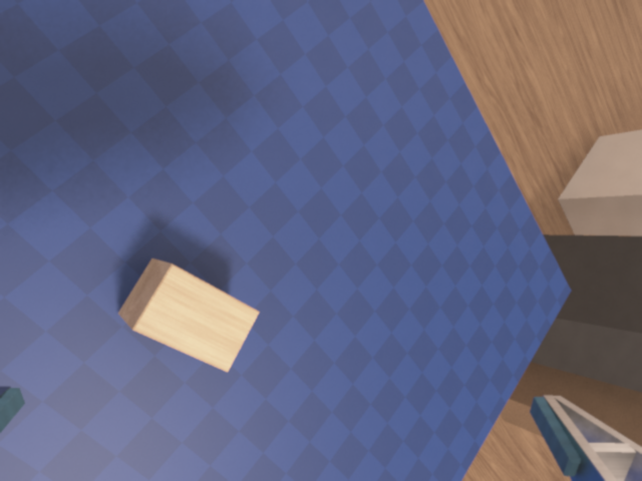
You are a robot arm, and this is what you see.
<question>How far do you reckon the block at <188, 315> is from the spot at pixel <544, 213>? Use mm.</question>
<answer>About 1809 millimeters apart.</answer>
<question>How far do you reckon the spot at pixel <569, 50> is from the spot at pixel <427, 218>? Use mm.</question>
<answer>About 1913 millimeters apart.</answer>
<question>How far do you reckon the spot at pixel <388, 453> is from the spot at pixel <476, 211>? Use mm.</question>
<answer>About 182 millimeters apart.</answer>
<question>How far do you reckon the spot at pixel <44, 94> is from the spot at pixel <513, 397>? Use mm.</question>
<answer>About 1579 millimeters apart.</answer>
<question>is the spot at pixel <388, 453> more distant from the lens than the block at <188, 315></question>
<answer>Yes.</answer>
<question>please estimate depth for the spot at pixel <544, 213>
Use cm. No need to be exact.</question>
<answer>173 centimeters or so.</answer>
